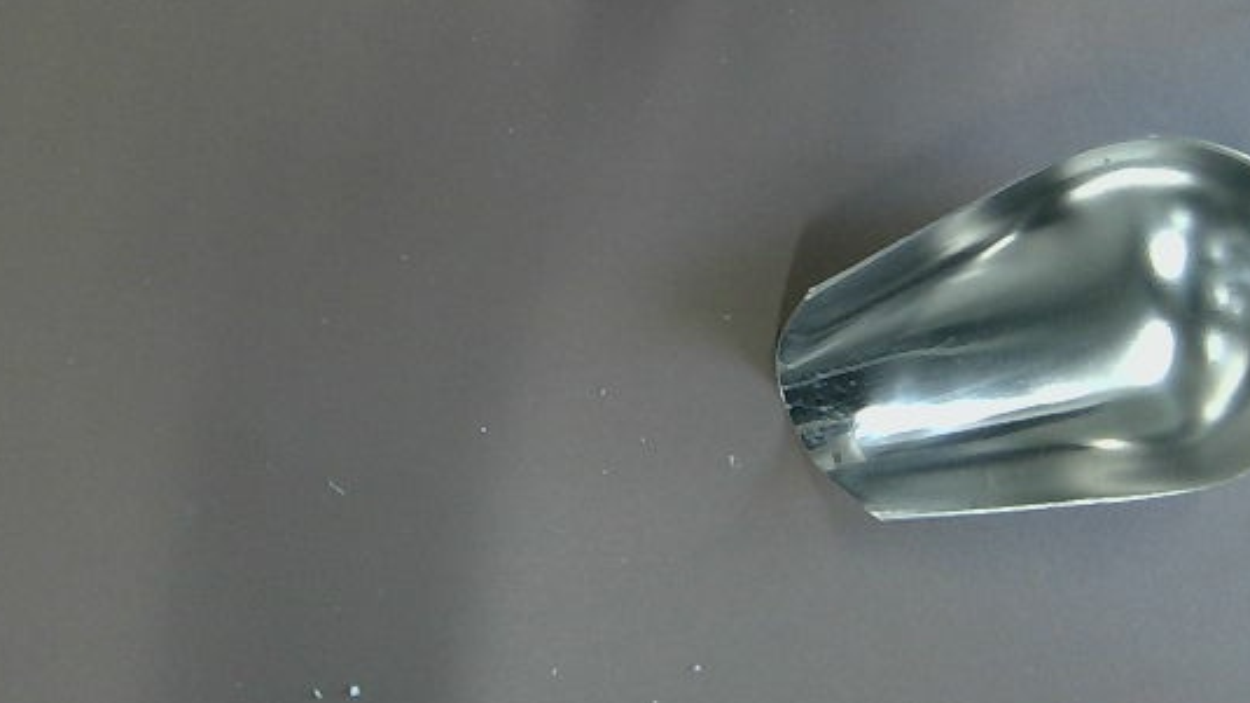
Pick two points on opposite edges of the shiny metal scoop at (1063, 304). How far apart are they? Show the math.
Real span: about 9.8 cm
Endpoints: (1046, 169), (1089, 503)
Span in the image = sqrt((1089 - 1046)^2 + (503 - 169)^2) = 337 px
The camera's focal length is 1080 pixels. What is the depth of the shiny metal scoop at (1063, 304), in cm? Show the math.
Distance = focal length * real span / span in the image = 1080 * 9.8 / 337 = 31.4 cm
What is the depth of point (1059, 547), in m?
0.326
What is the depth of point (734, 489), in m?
0.324
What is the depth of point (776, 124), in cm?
32.6
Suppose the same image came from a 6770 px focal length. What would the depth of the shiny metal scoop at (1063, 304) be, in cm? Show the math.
Distance = focal length * real span / span in the image = 6770 * 9.8 / 337 = 196.9 cm
